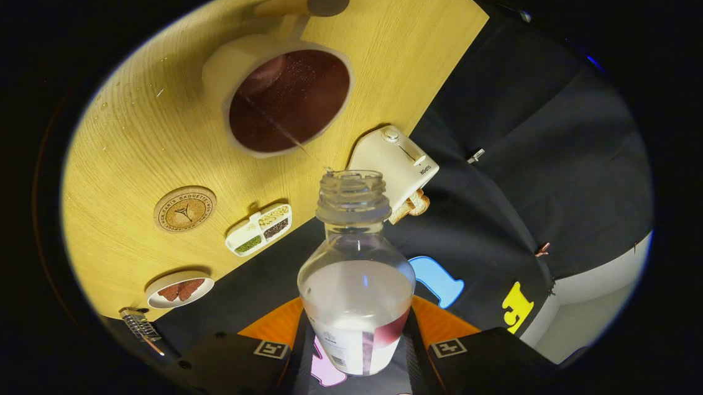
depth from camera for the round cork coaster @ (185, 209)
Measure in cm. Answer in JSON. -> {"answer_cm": 20.2}
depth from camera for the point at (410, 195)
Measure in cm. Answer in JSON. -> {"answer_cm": 39.3}
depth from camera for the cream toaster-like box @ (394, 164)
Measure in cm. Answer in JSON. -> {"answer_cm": 37.8}
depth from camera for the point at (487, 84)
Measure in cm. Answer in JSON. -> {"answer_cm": 62.8}
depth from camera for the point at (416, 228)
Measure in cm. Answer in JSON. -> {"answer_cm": 74.0}
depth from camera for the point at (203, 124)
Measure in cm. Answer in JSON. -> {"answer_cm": 15.2}
